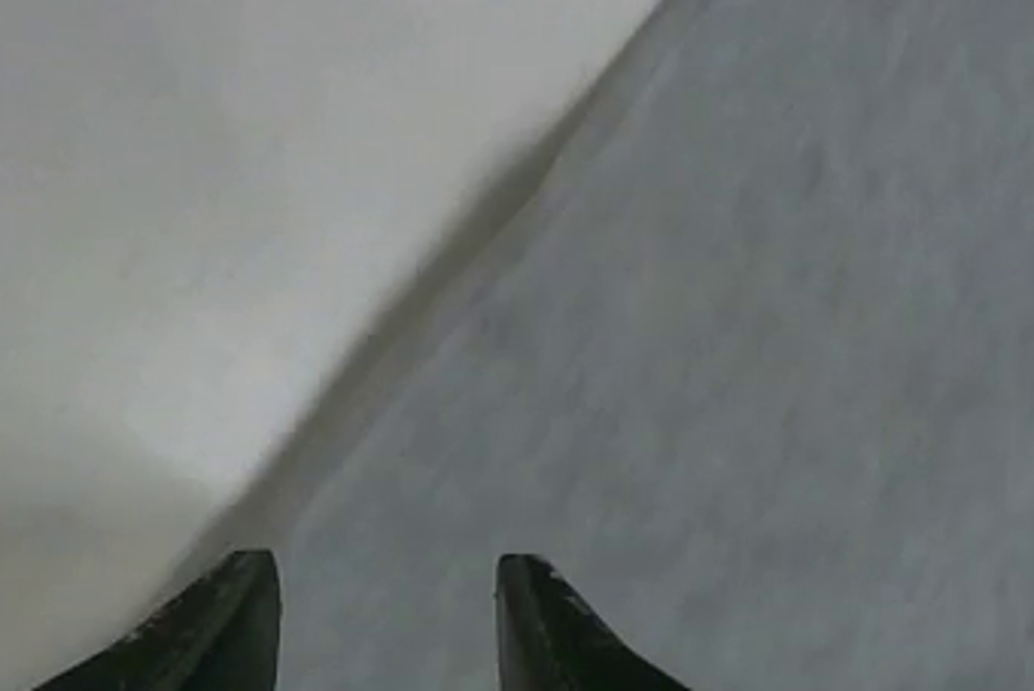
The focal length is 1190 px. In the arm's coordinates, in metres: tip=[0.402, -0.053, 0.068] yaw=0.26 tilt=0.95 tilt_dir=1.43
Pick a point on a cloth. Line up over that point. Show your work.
Cloth: at (910, 354)
Where the gripper would land: (234, 538)
Gap right in the picture ≈ 0.156 m
Gap up in the picture ≈ 0.033 m
Picture right, in the arm's axes = (cos(yaw), sin(yaw)) = (cos(0.26), sin(0.26)) = (0.966, 0.257)
Picture up, in the arm's axes = (-sin(yaw), cos(yaw)) = (-0.257, 0.966)
Move = gap right * picture right + gap up * picture up = 0.156 * (0.966, 0.257) + 0.033 * (-0.257, 0.966) = (0.142, 0.072) m
Goal = tip + move = (0.402, -0.053) + (0.142, 0.072) = (0.544, 0.019) m
Distance to move = sqrt(0.142^2 + 0.072^2) = 0.159 m
Lined up already (within 0.02 m)? 0.159 >= 0.02, so no
